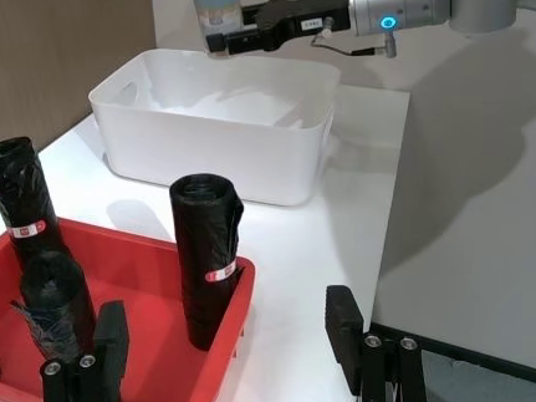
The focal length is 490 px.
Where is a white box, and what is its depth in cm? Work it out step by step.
Pixel: (217, 141)
Endpoints: (92, 108), (328, 138)
Apparent size = √((328 − 92)² + (138 − 108)²) = 238 px
Physical size ≈ 28.2 cm
Distance = focal length × physical size ÷ apparent size = 490 × 28.2 ÷ 238 = 58.1 cm
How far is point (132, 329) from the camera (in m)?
0.45
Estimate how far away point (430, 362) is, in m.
1.20
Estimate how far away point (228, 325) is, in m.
0.36
